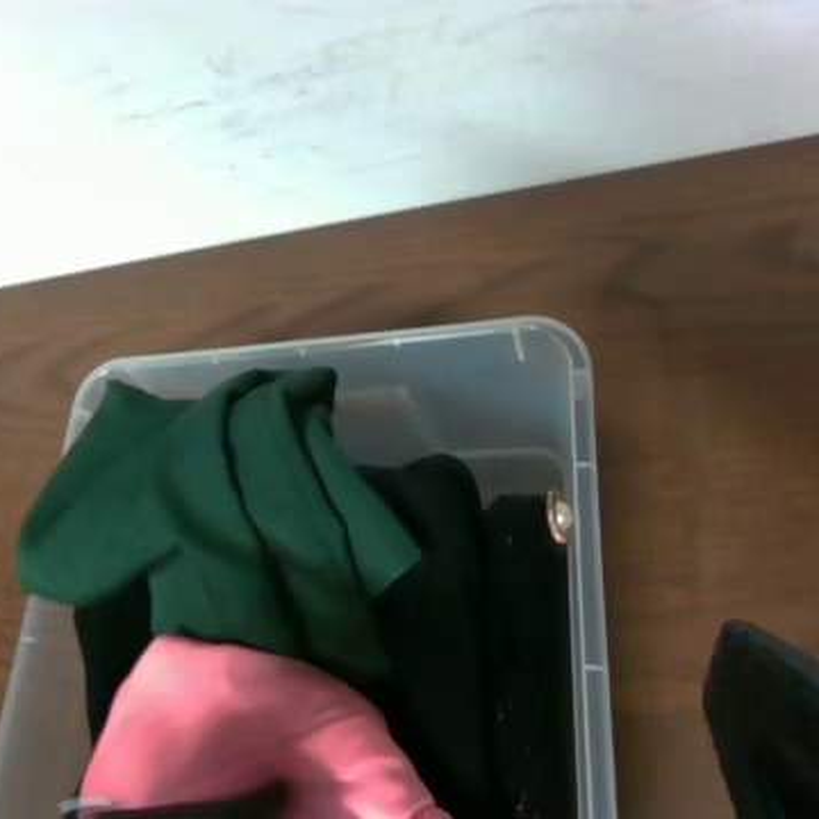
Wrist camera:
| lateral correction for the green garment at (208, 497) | left |
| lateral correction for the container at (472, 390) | right |
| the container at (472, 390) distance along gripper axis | 30.1 centimetres |
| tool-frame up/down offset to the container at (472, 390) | down 8.9 centimetres |
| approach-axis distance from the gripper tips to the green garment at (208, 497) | 20.4 centimetres |
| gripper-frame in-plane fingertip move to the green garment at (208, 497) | left 6.0 centimetres and down 9.9 centimetres |
